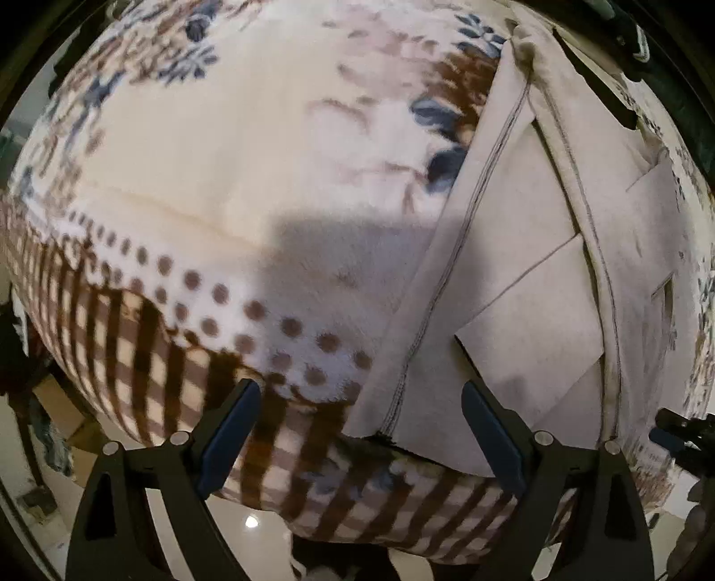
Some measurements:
From where the picture was taken, the pale cream garment at (549, 250) is about 19 cm away.
From where the picture was taken, pixel (394, 181) is about 19 cm away.
From where the picture was taken, pixel (446, 183) is about 20 cm away.
From where the picture was taken, pixel (397, 261) is about 19 cm away.
From where the picture was taken, pixel (363, 503) is about 21 cm away.
